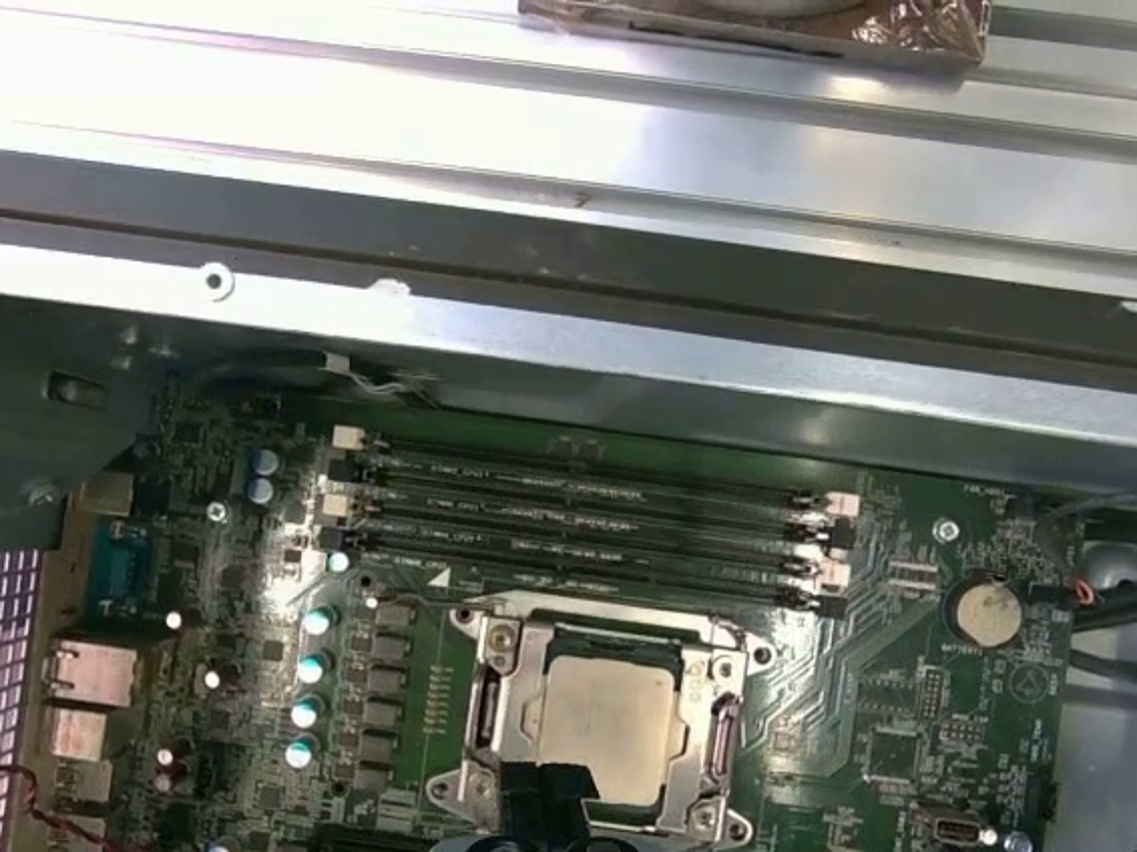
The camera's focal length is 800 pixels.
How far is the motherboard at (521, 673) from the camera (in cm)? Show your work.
True size: about 31.4 cm
Edge pixels: (49, 673), (1063, 673)
Size in the image = 1063 - 49 = 1014 px
Depth = focal length * true size / size in the image = 800 * 31.4 / 1014 = 24.8 cm
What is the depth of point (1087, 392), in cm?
10.3
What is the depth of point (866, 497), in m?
0.26
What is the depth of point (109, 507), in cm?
23.4
